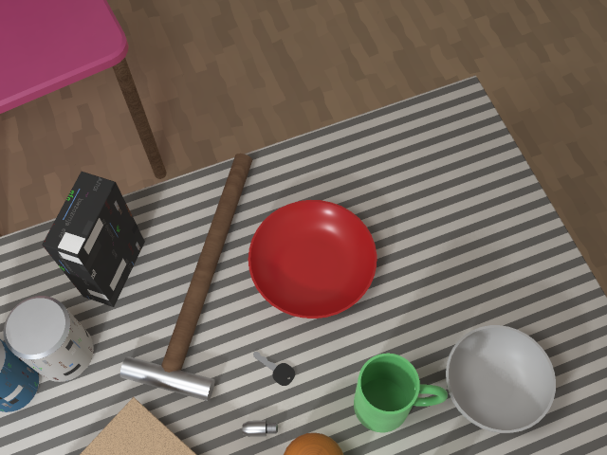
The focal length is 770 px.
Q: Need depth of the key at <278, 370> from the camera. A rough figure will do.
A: about 37 inches
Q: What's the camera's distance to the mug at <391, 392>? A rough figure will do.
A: about 37 inches
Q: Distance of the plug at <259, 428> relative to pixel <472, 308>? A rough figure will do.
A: about 12 inches
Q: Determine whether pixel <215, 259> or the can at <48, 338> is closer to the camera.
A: the can at <48, 338>
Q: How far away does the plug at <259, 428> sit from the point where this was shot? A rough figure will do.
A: about 35 inches
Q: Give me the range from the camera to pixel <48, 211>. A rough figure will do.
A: about 68 inches
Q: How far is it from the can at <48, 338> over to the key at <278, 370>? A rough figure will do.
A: about 11 inches
